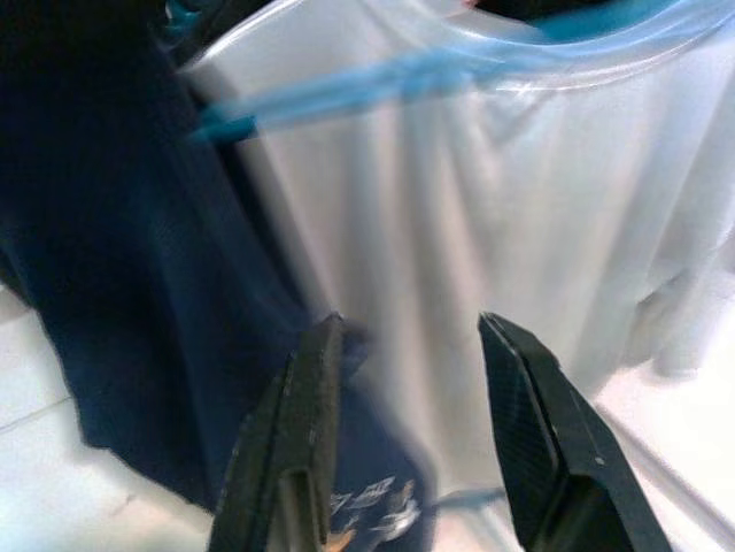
- Between pixel (516,167) and pixel (237,511), which is nearer the lens?
- Pixel (237,511), I think.
- What's the depth to pixel (564,500)? No need to be exact.
- About 0.07 m.
- For this image, is pixel (623,464) less than 0.03 m away from the camera? (yes/no)
- no
- What depth does the camera see pixel (643,521) at? No need to be exact.
- 0.06 m from the camera.
